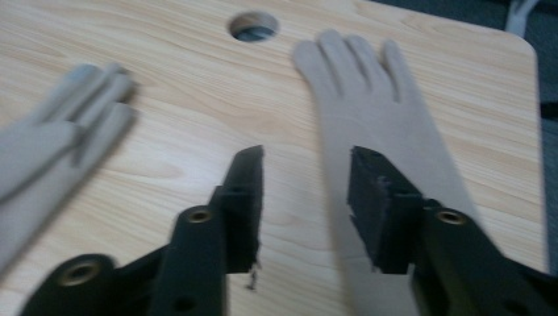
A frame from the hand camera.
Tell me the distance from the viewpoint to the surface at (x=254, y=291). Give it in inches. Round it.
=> Estimated at 6in.
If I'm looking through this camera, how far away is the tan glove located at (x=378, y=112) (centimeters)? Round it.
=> Maybe 21cm.
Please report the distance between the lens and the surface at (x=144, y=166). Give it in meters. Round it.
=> Roughly 0.20m from the viewpoint.
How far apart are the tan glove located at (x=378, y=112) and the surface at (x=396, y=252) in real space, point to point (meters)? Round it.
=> Estimated: 0.15m.
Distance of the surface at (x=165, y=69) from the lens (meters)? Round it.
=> I'd say 0.25m.
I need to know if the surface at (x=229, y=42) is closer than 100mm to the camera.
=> No
